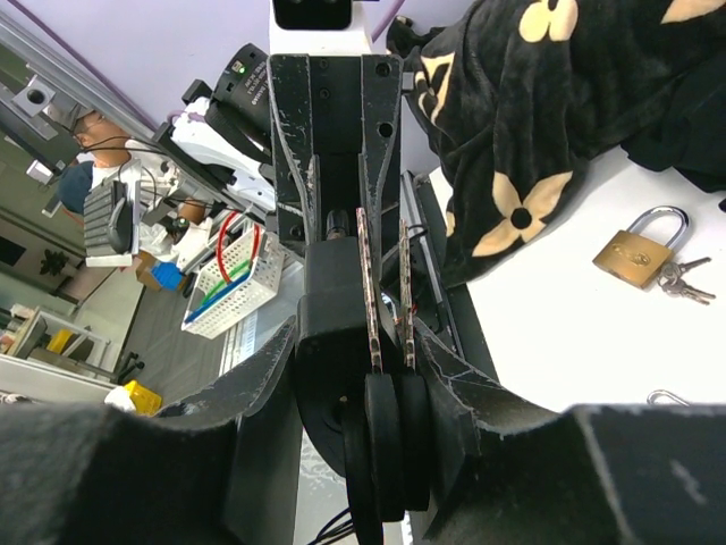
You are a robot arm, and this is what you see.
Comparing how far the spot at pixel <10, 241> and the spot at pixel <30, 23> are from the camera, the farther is the spot at pixel <10, 241>.
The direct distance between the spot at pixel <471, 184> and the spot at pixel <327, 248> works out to 19.4 inches.
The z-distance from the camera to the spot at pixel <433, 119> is 24.8 inches.
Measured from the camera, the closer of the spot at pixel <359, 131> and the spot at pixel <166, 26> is the spot at pixel <359, 131>.
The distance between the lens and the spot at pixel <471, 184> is 23.7 inches.
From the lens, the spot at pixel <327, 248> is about 5.9 inches away.
